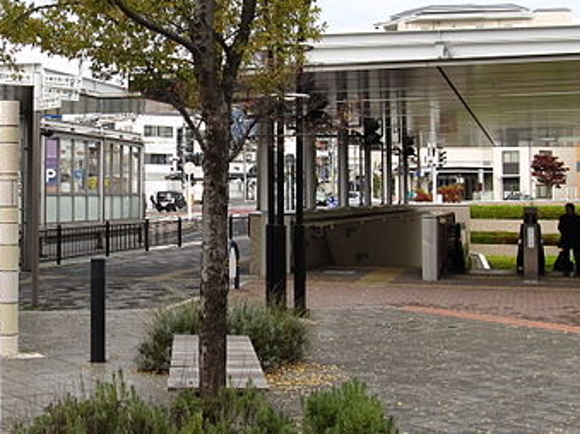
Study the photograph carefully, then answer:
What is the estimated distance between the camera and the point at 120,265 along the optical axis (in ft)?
79.3

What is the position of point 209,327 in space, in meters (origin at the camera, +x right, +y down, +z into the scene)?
(-0.49, 0.66, 6.66)

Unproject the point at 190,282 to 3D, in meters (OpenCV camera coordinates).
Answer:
(-1.80, 1.18, 19.96)

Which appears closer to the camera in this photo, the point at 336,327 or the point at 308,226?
the point at 336,327

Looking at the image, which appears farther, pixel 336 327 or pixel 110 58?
pixel 336 327

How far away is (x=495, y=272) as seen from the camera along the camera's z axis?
24.0 m

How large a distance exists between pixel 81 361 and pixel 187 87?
3.23 metres

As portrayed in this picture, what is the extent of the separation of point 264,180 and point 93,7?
14.4m

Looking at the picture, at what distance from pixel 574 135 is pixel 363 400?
1535 inches

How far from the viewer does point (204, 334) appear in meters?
6.70

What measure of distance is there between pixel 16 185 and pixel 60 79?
280 inches

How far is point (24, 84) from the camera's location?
15590 mm

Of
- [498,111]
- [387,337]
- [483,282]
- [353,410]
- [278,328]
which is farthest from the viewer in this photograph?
[498,111]

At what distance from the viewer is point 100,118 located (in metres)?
37.9

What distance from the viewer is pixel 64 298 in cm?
1651

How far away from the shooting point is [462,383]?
30.6ft

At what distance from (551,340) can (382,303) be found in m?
4.57

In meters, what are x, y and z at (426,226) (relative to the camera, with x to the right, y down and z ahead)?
(2.54, 0.15, 21.30)

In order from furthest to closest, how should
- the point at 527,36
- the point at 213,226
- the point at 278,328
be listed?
the point at 527,36 > the point at 278,328 > the point at 213,226

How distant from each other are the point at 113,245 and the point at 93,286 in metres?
19.1

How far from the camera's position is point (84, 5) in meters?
6.72

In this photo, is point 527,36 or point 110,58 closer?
point 110,58

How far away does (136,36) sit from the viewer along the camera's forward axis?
7.38 metres
